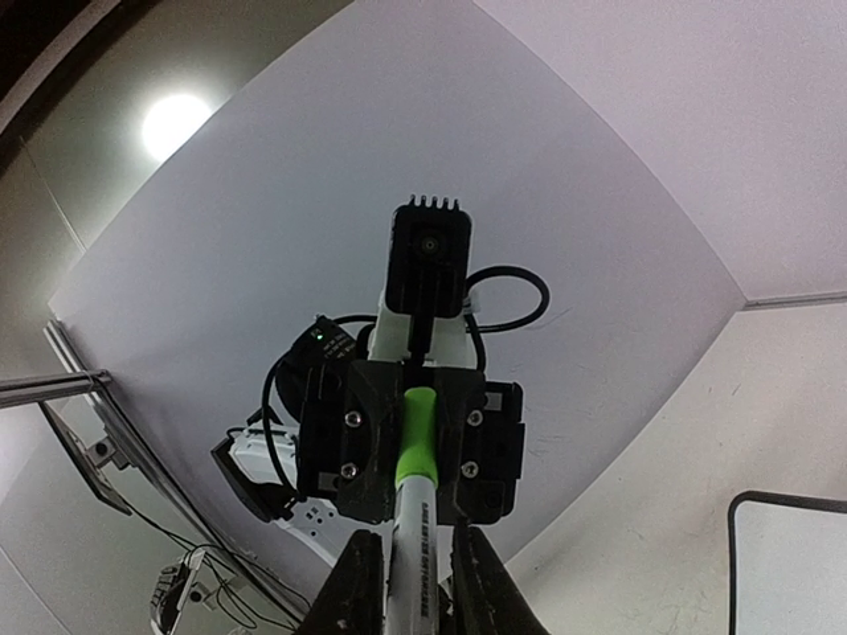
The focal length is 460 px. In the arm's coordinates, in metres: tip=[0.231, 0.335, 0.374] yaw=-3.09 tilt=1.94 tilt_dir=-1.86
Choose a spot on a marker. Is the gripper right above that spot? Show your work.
Marker: at (412, 536)
Going straight down, the gripper lands at: (423, 548)
Error right in the image ≈ 0.002 m
Error up in the image ≈ -0.005 m (measured parallel to the ground, though from here the point appears above the landing spot)
Image right, in the arm's axes = (cos(yaw), sin(yaw)) = (cos(-3.09), sin(-3.09)) = (-0.999, -0.052)
Image up, in the arm's axes = (-sin(yaw), cos(yaw)) = (0.052, -0.999)
Move = error right * image right + error up * image up = 0.002 * (-0.999, -0.052) + (-0.005) * (0.052, -0.999) = (-0.002, 0.005) m
Target = tip + move = (0.231, 0.335) + (-0.002, 0.005) = (0.229, 0.340) m
Length of the move = sqrt((-0.002)^2 + 0.005^2) = 0.005 m
Lined up (within 0.02 m)? 0.005 < 0.02, so yes
